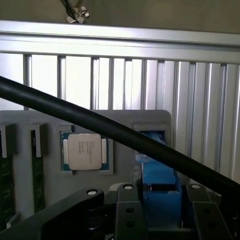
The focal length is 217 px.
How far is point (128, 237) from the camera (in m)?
0.068
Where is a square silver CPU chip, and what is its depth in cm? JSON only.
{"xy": [86, 151], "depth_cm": 24.6}
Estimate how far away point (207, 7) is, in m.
1.101
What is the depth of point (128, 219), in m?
0.077
